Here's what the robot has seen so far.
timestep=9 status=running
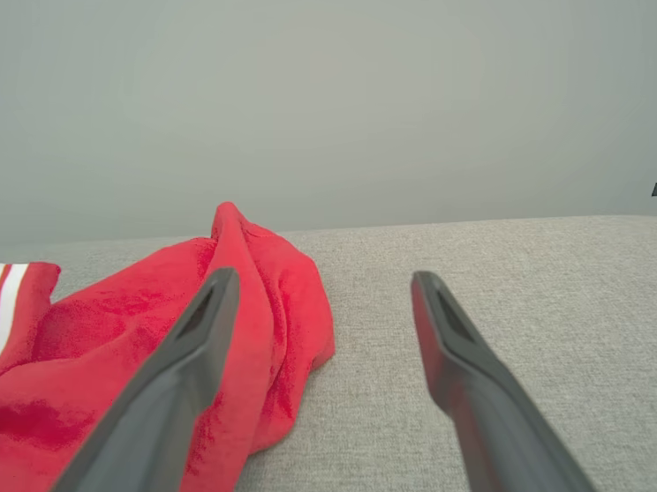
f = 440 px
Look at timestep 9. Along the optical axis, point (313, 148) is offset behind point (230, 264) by 12.8 inches.
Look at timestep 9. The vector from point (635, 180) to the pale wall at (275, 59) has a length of 19.7 inches.
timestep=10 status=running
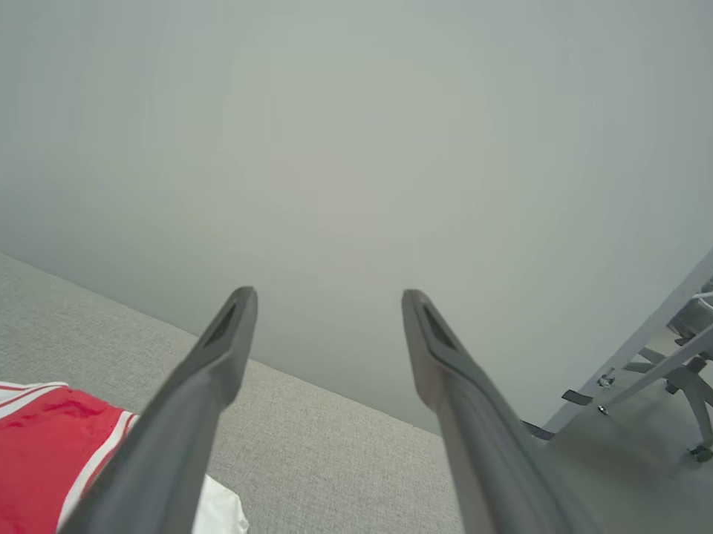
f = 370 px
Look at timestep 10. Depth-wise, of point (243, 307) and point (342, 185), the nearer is point (243, 307).
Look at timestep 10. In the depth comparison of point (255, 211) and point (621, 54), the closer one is point (621, 54).
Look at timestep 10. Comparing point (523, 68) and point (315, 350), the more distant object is point (315, 350).
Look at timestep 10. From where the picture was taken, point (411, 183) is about 19.6 inches away.
